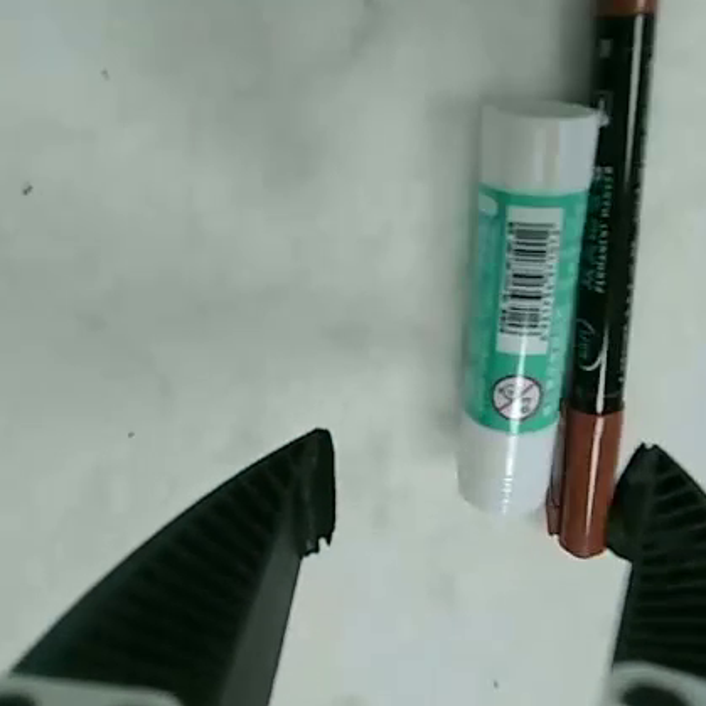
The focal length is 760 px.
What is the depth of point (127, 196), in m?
0.163
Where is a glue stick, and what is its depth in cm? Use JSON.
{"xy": [519, 304], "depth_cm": 16.1}
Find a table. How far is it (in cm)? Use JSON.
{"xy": [85, 219], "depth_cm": 16.6}
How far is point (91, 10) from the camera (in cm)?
14.8
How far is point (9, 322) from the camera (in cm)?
17.6
